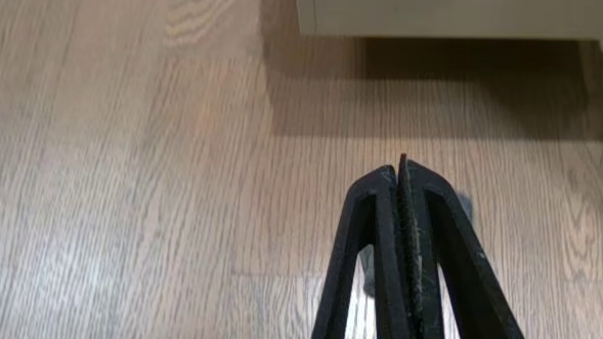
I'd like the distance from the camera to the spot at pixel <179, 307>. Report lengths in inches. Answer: That's 28.7 in.
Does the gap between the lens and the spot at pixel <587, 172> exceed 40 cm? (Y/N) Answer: Y
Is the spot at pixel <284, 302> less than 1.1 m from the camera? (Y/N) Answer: Y
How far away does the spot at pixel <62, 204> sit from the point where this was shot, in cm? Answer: It's about 79.8 cm away.
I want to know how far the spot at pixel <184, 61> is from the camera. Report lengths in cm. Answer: 88.7 cm or so.
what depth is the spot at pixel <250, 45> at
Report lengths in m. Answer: I'd estimate 0.893 m.
